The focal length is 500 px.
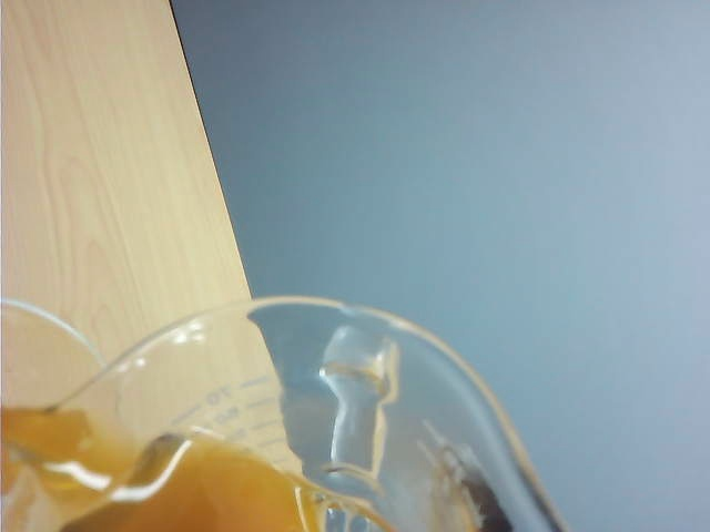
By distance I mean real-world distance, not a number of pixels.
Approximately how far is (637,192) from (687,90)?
11.3 centimetres

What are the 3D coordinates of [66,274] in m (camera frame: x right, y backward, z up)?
(-0.205, -0.352, -0.007)

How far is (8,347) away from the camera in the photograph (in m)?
0.301

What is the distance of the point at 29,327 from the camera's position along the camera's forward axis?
0.317 meters

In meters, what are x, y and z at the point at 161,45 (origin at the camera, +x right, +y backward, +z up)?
(-0.211, -0.536, 0.231)

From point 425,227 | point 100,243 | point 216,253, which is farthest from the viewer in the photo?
point 425,227

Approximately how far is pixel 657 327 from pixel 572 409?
14.4cm

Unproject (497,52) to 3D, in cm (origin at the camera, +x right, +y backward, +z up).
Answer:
(15.2, -56.8, 23.7)

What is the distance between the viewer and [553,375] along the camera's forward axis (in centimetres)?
64.6

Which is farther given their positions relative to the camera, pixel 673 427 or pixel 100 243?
pixel 673 427

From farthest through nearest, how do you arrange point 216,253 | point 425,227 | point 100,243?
point 425,227
point 216,253
point 100,243

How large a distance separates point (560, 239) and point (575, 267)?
0.040 m

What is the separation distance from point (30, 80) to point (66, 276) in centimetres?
14.9

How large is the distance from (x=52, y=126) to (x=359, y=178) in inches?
14.34

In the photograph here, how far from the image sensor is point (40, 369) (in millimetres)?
316

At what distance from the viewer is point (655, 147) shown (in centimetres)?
54.8

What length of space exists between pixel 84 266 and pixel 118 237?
0.145ft

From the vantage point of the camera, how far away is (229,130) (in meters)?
0.688

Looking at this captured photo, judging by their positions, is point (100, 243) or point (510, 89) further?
point (510, 89)

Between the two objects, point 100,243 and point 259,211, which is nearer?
point 100,243

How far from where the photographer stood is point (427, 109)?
613 mm

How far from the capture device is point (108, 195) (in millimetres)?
408

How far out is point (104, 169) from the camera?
1.355 ft
